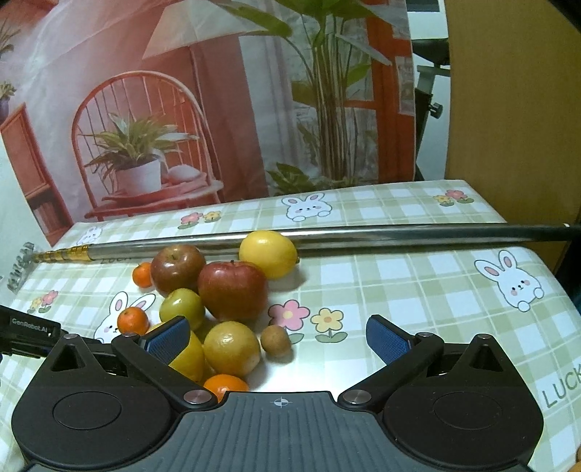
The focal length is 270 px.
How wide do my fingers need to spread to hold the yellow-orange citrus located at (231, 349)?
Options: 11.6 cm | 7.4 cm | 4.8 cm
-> 4.8 cm
